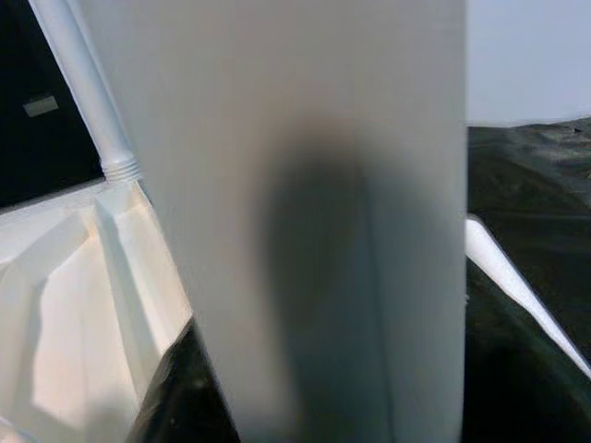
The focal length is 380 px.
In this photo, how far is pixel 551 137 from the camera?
408mm

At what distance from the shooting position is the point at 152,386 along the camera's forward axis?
0.06 meters

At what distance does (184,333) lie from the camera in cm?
7.3

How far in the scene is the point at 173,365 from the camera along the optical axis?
0.205 ft

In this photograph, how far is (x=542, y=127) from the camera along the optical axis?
419 millimetres

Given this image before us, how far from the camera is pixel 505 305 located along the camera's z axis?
0.231 ft

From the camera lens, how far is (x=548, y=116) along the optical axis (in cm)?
41.4
